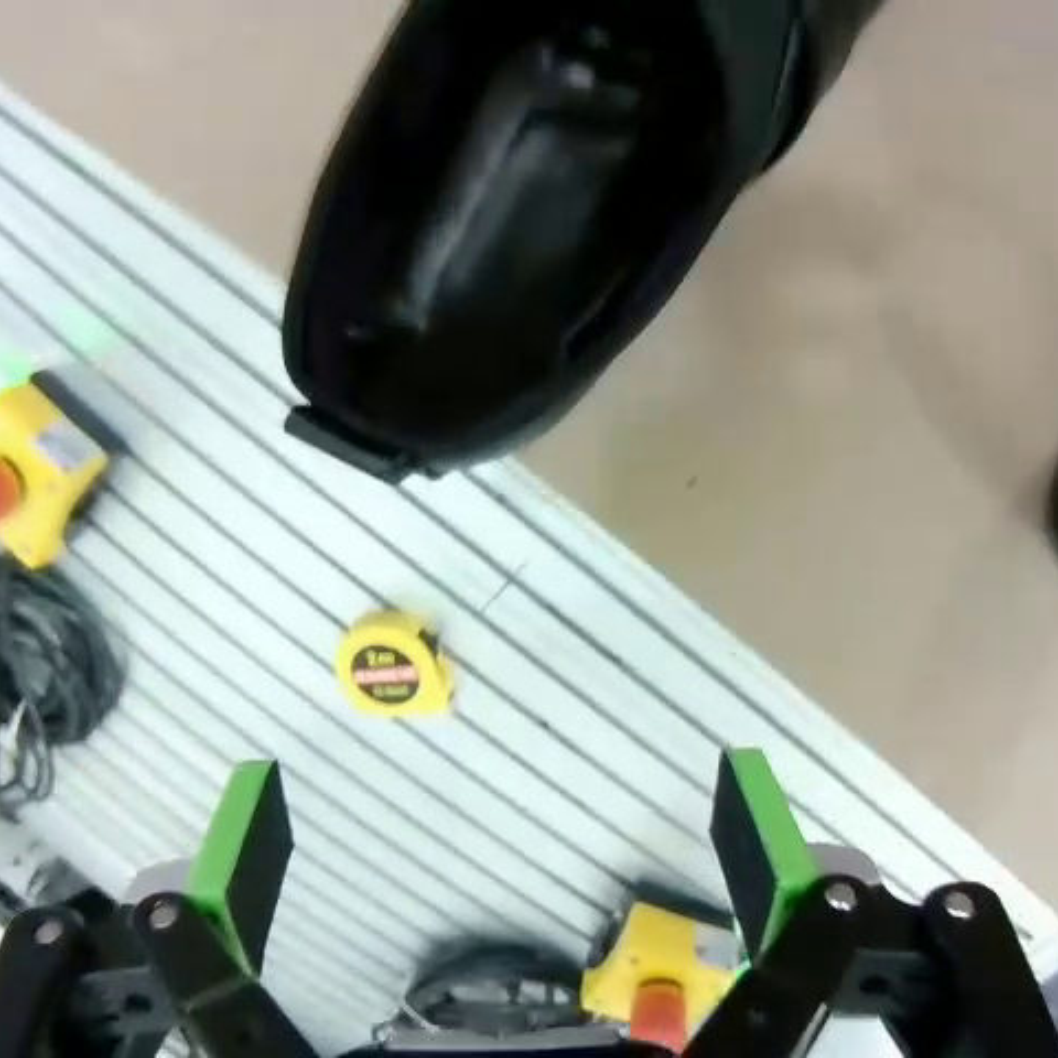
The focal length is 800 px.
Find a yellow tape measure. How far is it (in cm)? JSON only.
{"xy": [391, 664], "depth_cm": 42.4}
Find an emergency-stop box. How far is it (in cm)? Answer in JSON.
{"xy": [14, 472], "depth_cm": 38.3}
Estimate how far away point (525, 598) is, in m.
0.416
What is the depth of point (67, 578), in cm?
48.4
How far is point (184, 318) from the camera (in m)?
0.394
